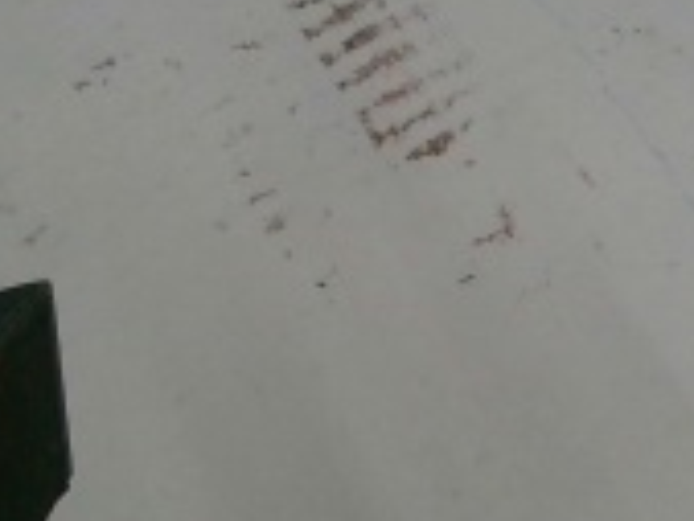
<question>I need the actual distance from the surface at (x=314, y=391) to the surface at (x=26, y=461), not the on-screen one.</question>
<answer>15.7 centimeters</answer>
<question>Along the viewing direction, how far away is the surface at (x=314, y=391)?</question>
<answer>24.0 centimeters</answer>
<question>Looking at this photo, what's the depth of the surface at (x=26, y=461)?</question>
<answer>8.6 centimeters</answer>
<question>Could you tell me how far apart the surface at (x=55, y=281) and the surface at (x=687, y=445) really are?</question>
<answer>17.9 centimeters</answer>
